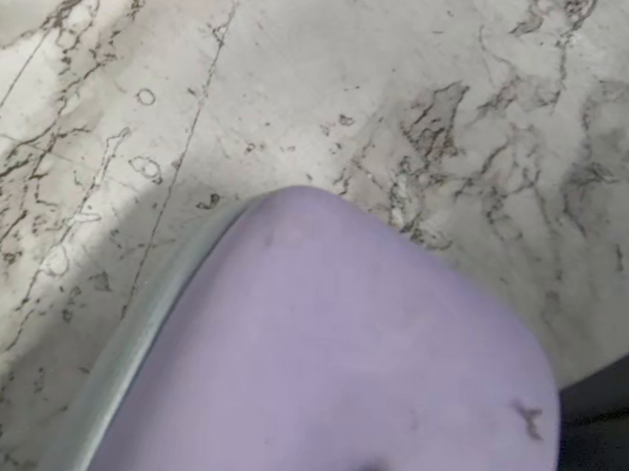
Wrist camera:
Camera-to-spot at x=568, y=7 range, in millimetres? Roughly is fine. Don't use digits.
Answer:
two hundred fifty-three millimetres
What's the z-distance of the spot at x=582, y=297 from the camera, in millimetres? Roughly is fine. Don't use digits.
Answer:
two hundred one millimetres
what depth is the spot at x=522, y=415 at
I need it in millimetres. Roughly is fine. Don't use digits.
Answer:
one hundred seventeen millimetres
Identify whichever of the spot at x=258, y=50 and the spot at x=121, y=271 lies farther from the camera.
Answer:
the spot at x=258, y=50
